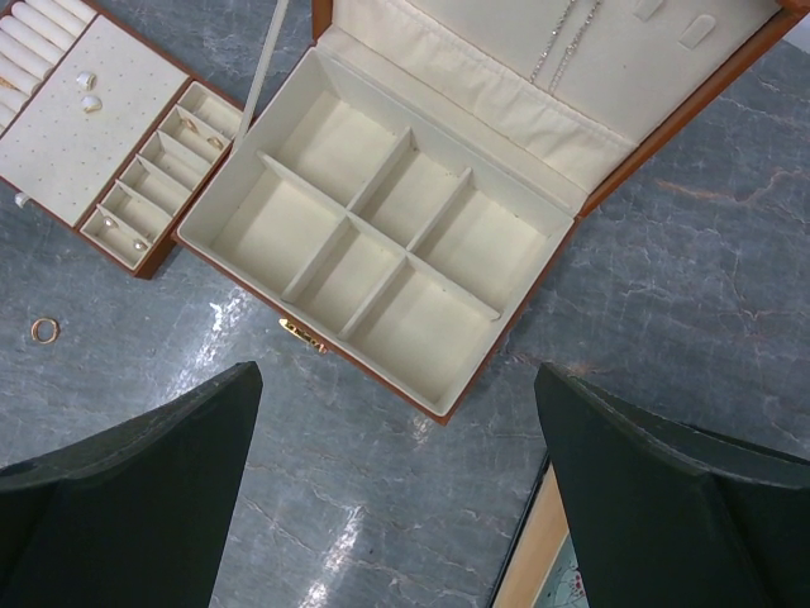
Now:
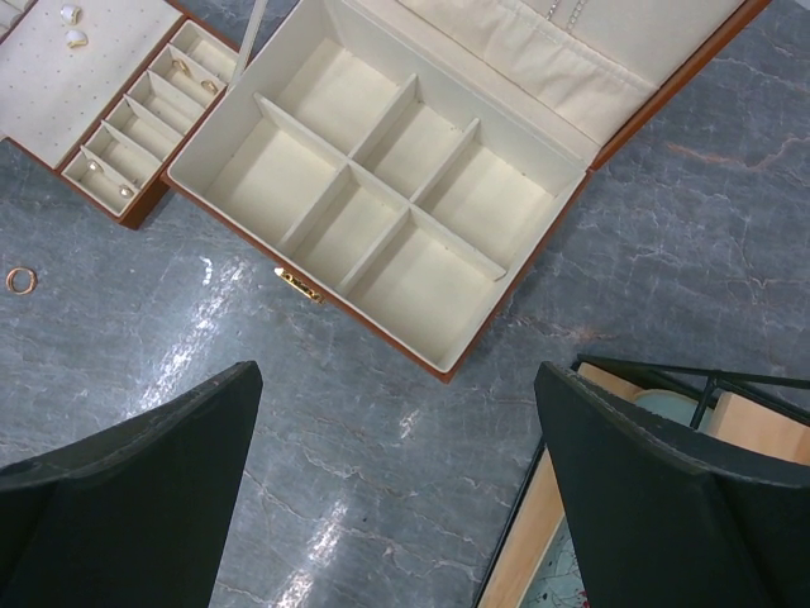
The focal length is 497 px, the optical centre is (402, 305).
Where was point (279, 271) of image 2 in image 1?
[283, 322]
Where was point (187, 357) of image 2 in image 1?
hidden
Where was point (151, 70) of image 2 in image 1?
[160, 130]
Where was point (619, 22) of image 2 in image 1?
[597, 87]
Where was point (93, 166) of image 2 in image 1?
[108, 222]
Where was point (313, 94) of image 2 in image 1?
[313, 145]
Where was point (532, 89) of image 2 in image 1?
[520, 141]
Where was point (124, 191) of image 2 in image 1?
[138, 245]
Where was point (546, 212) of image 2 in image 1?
[539, 252]
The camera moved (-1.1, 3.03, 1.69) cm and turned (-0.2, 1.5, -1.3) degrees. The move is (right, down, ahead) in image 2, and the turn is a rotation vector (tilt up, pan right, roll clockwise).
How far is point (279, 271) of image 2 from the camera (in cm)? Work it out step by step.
Same point in image 1: (283, 322)
Lens distortion: small
Corrected for the turn = (283, 322) rotated by (0.2, -1.5, 1.3) degrees = (269, 318)
Disparity in y = 318 - 271 = 47 px
Pixels from centre = 318 - 305 = 13 px
Depth = (focal length × move down - pixels from centre × move ahead) / disparity = (497 × 3.03 - 13 × 1.69) / 47 = (1505.91 - 21.97) / 47 = 1483.94 / 47 = 31.6 cm
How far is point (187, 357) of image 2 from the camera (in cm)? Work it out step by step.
Same point in image 1: hidden, so can't triangulate
Depth by eye ≈ 36.8 cm
